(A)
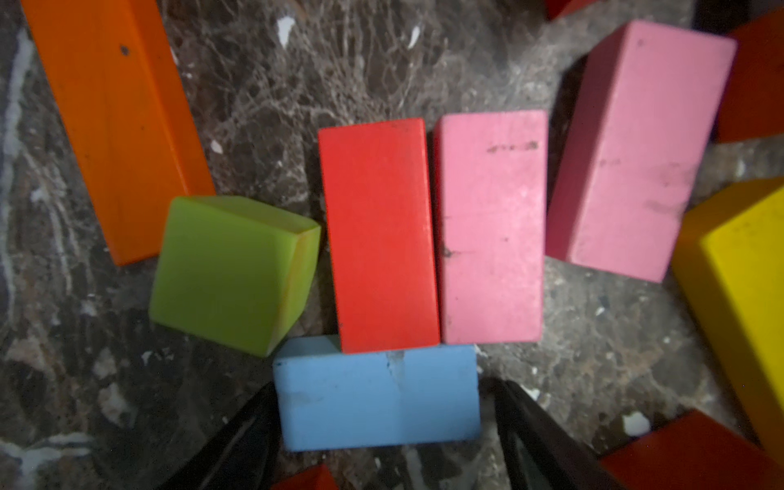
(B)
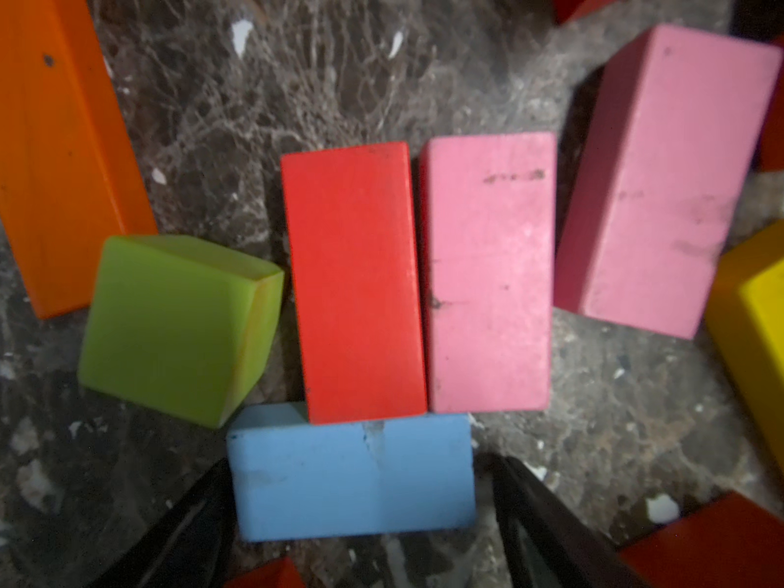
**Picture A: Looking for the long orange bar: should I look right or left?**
left

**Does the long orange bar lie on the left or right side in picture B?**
left

